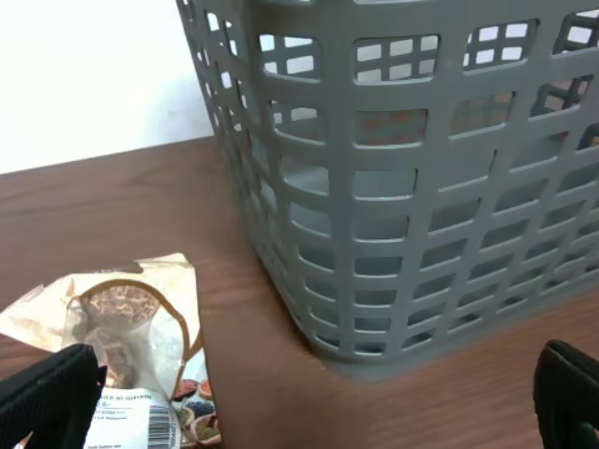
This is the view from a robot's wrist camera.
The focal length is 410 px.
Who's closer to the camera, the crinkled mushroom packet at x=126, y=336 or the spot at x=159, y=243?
the crinkled mushroom packet at x=126, y=336
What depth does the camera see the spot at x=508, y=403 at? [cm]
25.2 cm
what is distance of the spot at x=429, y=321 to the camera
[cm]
23.0 cm
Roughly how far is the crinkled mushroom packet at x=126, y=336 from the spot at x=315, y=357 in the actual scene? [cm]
13.1 cm
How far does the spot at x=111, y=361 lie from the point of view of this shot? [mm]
251 mm
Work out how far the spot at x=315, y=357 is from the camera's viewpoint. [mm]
285 mm
